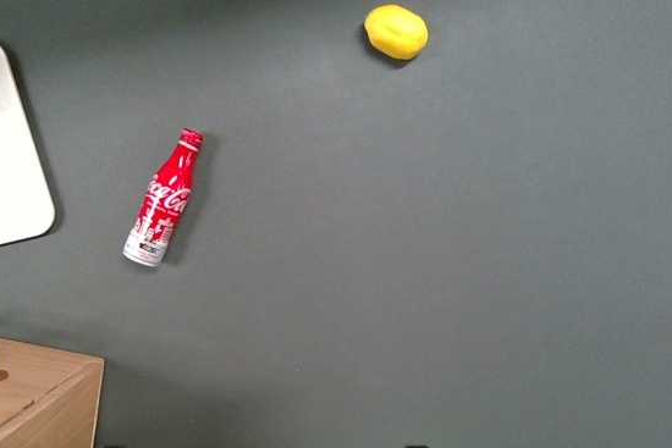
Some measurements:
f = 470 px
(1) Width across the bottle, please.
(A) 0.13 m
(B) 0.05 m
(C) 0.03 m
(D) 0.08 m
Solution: (B)
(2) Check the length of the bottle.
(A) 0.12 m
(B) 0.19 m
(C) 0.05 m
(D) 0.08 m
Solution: (B)
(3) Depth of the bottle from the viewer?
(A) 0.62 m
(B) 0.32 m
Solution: (A)
